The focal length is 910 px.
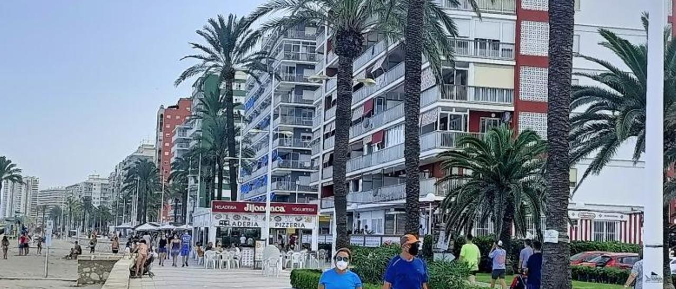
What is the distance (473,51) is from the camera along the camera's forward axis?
48469 millimetres

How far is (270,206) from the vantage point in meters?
41.4

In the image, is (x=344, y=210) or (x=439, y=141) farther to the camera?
(x=439, y=141)

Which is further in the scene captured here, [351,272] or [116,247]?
[116,247]

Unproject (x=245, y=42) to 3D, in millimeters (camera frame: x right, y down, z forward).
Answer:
(-4952, -5491, 48844)

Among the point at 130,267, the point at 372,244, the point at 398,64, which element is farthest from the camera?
the point at 398,64

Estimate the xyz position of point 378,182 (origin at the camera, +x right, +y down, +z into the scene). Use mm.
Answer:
(2696, 2487, 59875)

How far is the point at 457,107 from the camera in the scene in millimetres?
47594

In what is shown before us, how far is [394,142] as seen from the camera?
2167 inches

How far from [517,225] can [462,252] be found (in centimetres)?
973

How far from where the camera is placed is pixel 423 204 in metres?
50.1

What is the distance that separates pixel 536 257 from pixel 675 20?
125ft

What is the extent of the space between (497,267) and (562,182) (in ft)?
26.7

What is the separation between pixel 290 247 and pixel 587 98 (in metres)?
24.5

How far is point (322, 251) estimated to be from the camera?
40250 millimetres

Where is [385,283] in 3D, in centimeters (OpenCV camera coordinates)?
(56, 165, 1080)

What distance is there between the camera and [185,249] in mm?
43469

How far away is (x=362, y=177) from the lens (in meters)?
62.6

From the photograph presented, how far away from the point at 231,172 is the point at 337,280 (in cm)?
4219

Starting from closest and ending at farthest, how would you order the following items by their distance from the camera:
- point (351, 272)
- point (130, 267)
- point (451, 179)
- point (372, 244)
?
point (351, 272)
point (130, 267)
point (451, 179)
point (372, 244)

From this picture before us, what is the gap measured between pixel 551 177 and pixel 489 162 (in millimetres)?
18058

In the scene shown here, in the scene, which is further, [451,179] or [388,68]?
[388,68]

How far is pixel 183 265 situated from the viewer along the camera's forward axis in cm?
4306
